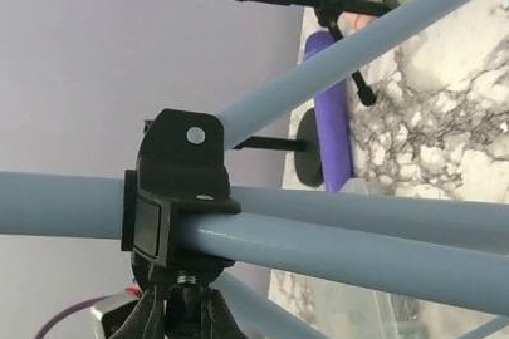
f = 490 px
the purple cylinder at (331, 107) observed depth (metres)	0.587
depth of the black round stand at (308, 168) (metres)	0.679
